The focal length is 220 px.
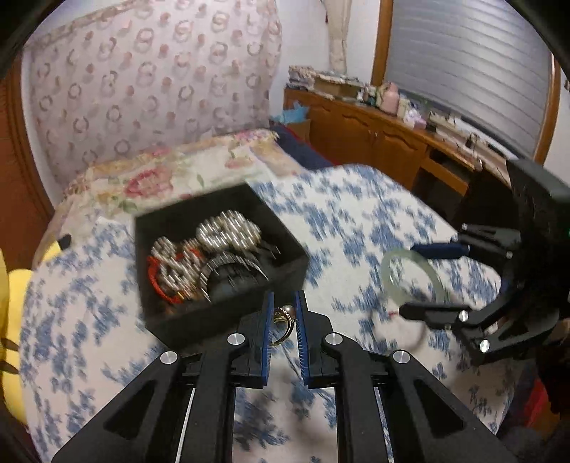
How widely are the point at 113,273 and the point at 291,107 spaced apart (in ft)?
7.075

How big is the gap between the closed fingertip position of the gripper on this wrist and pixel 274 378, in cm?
7.4

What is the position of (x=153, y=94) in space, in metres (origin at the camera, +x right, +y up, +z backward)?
(-1.068, 1.209, -1.238)

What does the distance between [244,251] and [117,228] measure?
0.673 ft

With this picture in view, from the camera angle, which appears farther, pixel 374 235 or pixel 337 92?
pixel 337 92

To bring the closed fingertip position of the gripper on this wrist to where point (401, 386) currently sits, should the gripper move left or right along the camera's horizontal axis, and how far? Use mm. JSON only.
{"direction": "right", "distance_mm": 38}

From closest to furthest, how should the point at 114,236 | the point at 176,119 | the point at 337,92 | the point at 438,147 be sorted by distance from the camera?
the point at 114,236, the point at 438,147, the point at 337,92, the point at 176,119

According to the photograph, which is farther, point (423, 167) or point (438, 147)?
point (423, 167)

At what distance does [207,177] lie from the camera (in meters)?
0.885

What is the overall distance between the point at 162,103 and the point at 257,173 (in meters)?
1.308

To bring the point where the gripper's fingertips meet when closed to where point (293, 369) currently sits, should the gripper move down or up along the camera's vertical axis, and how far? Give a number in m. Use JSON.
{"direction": "down", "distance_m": 0.067}

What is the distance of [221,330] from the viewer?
166 mm

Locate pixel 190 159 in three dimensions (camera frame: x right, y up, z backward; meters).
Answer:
(-0.489, 0.431, -1.003)

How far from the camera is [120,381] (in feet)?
0.393

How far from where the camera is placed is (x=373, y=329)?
18.2 centimetres

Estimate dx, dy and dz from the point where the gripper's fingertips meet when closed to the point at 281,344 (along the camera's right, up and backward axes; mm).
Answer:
(-2, -51, -39)

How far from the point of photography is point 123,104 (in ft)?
3.708

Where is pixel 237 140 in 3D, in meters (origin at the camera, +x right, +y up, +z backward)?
(-0.281, 0.605, -1.181)

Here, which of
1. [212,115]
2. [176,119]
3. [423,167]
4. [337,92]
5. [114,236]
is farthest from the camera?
[212,115]

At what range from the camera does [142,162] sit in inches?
38.40

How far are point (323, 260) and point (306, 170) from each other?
0.817m

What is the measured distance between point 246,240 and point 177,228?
80mm

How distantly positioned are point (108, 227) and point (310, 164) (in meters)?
0.932

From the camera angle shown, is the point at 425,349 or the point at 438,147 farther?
the point at 438,147

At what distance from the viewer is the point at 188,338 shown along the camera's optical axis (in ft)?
0.483

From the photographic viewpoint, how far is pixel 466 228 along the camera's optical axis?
17.0 cm

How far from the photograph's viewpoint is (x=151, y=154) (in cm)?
104.2
